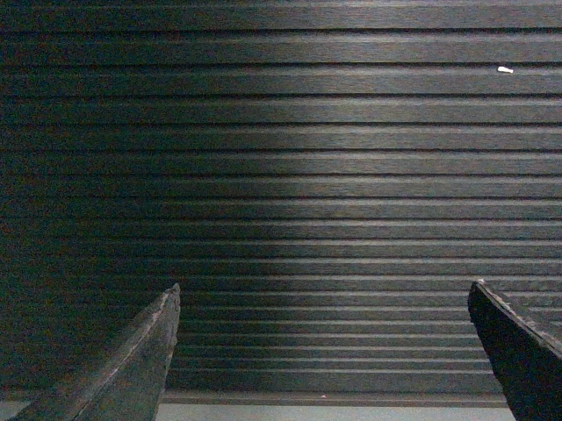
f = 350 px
What's the depth to the point at [349, 107]?
11.0 inches.
Measure the point at [339, 207] to the point at [277, 143], straight line.
3.3 inches.
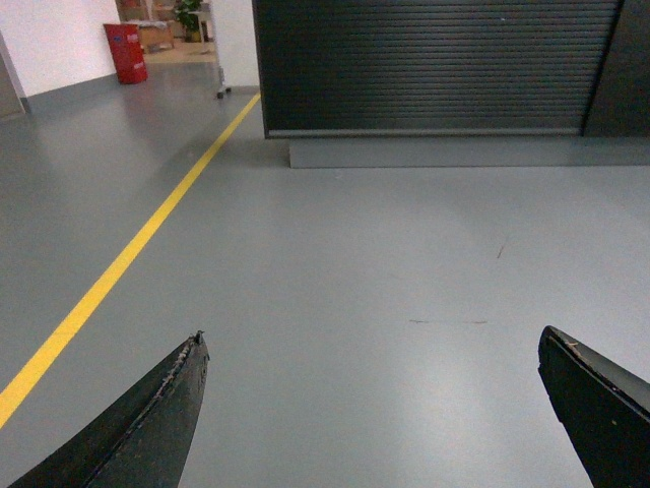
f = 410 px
What's the depth to the point at [118, 425]?
2.8 inches.
Measure the point at [571, 428] to the point at [83, 461], straight line.
3.7 inches.
